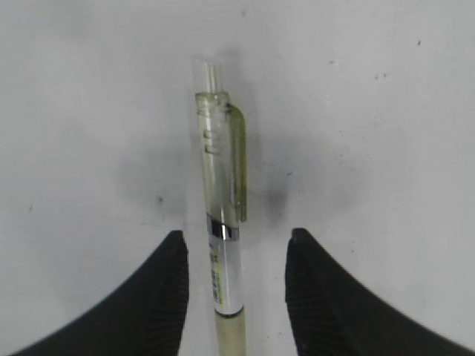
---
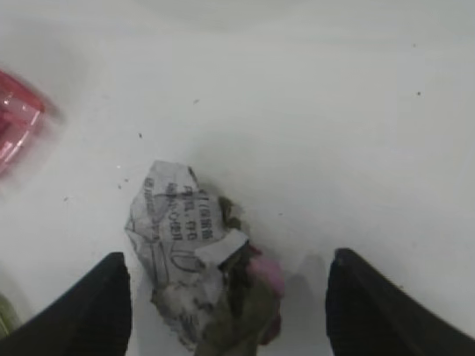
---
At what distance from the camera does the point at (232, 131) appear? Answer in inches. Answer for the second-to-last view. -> 4.7
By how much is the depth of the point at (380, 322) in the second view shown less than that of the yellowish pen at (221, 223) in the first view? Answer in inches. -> 1.7
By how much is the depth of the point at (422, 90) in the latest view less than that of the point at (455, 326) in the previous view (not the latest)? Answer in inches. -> 1.2
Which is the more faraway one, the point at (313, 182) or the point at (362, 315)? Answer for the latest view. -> point at (313, 182)
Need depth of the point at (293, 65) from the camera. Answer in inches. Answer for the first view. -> 4.8
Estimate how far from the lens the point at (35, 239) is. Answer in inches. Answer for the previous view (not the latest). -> 5.2
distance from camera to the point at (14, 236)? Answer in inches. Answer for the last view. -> 5.3
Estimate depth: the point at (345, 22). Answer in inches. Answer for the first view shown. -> 4.7
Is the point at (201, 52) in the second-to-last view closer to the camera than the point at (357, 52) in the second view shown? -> Yes
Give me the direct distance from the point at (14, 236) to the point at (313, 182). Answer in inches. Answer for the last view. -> 3.7
